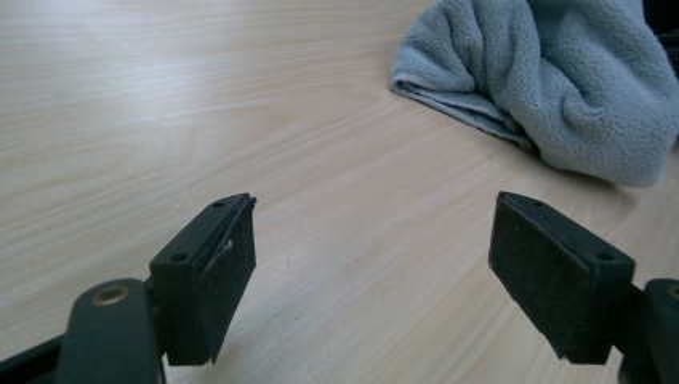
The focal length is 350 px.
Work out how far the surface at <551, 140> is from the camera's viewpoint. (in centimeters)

25.4cm.

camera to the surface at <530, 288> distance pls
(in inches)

Looks like 3.3in.

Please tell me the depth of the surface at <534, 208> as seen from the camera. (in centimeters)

Estimated at 8.9cm.

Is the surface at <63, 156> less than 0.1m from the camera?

No.

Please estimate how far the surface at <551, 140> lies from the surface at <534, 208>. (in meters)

It's about 0.201m.

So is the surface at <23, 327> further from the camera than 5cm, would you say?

Yes.

